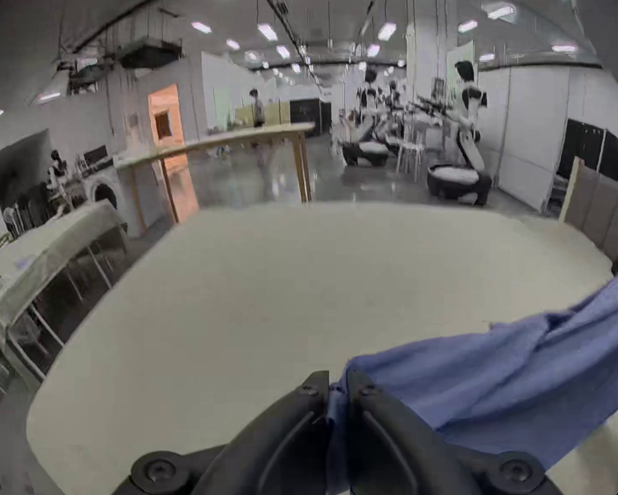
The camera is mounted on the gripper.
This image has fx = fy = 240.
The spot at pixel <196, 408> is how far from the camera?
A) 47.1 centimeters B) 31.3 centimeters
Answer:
B
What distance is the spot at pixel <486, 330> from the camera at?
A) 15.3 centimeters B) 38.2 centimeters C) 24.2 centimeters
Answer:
B
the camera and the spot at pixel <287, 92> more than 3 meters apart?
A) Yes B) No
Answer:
A
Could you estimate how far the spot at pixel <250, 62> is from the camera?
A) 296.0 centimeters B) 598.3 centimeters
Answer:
B
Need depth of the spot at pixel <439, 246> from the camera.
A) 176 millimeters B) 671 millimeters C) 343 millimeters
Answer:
B
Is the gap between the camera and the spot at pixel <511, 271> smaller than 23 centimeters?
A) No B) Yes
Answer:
A
